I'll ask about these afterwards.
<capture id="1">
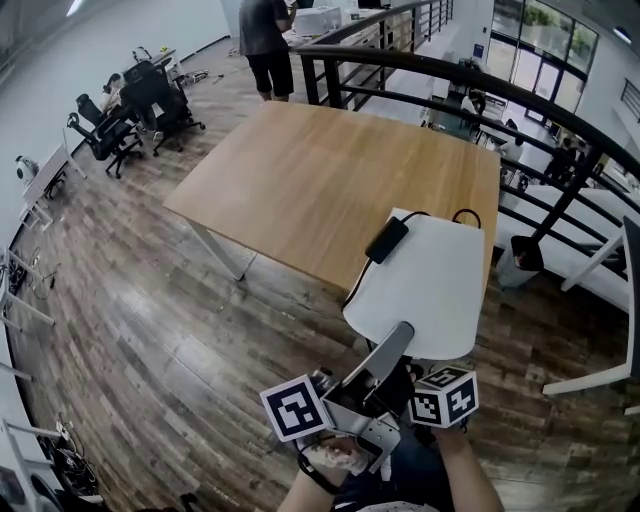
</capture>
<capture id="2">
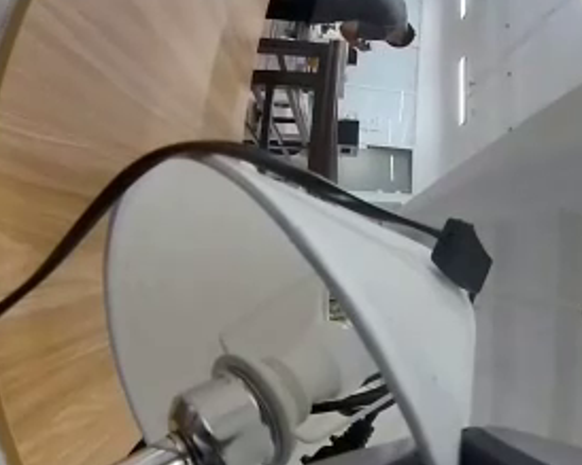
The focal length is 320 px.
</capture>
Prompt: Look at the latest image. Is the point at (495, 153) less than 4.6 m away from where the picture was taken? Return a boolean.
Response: true

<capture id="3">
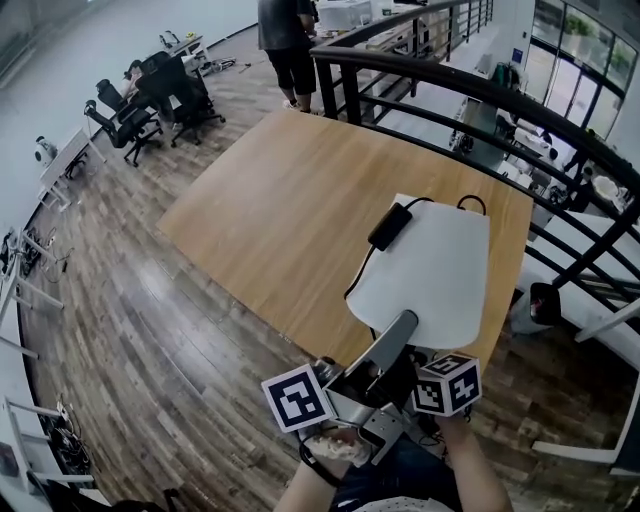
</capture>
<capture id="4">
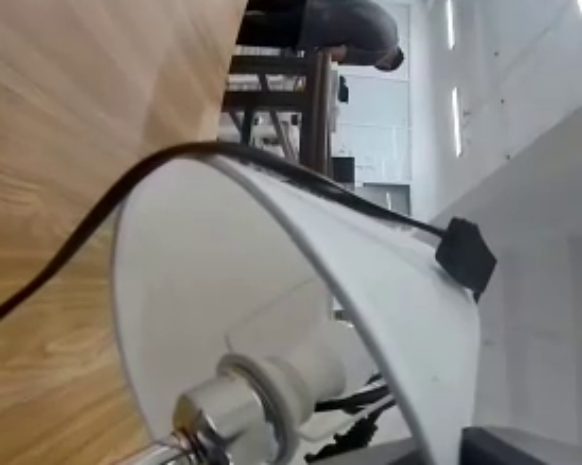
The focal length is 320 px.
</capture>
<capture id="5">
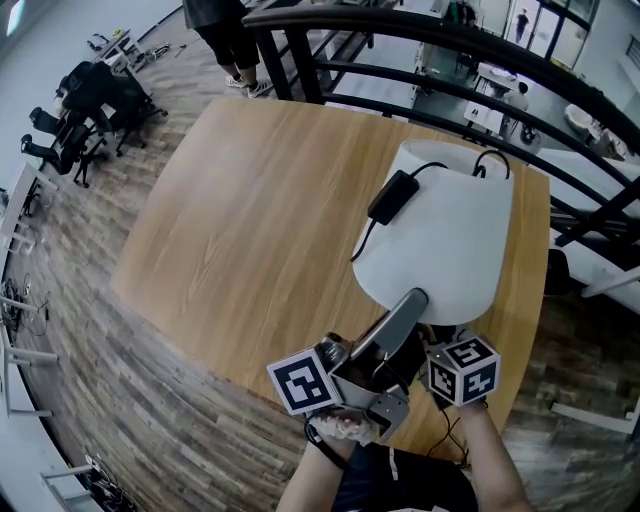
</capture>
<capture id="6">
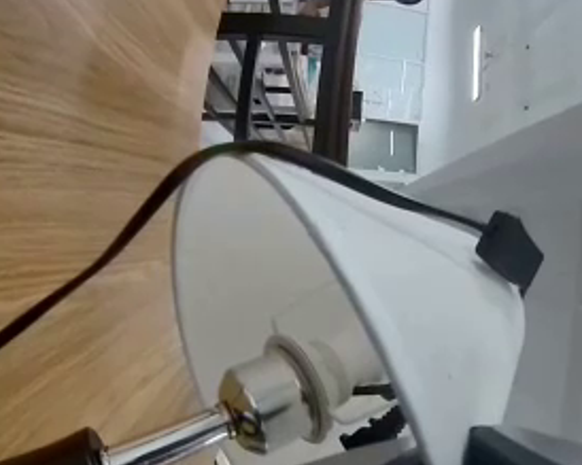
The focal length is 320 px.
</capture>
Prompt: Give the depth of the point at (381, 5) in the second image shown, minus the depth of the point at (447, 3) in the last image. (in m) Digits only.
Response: -3.18

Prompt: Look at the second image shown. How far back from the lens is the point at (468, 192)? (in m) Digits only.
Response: 2.92

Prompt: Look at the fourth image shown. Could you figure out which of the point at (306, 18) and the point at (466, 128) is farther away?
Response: point at (466, 128)

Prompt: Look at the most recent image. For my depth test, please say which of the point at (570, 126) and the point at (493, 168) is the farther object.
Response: point at (493, 168)

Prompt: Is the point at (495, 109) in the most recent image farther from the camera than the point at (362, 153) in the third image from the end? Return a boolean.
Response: false

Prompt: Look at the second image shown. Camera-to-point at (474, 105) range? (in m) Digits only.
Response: 4.53

